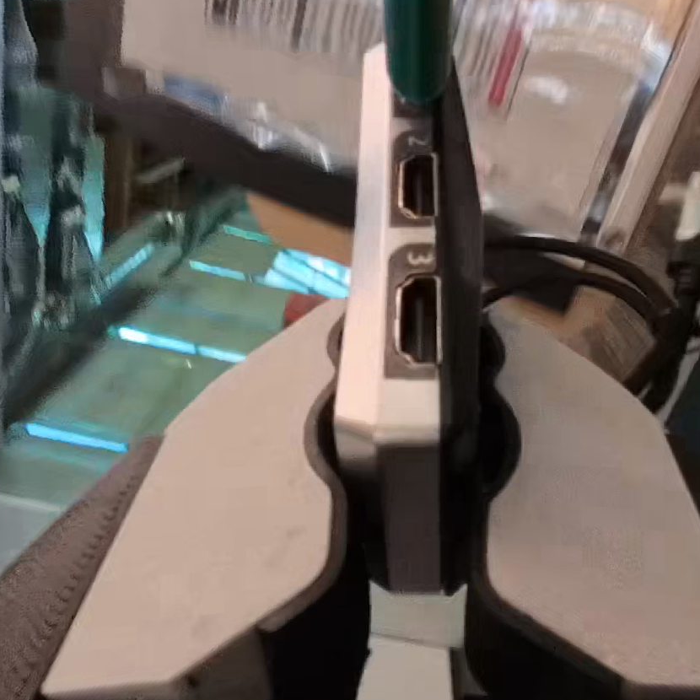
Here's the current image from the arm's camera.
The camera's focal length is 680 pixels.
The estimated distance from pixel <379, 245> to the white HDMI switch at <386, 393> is 1 inch.
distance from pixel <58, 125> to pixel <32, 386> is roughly 67 inches
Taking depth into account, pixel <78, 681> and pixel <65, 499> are 150 inches apart.
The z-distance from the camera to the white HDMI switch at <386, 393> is 3 inches.
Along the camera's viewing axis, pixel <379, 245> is 4 inches out.
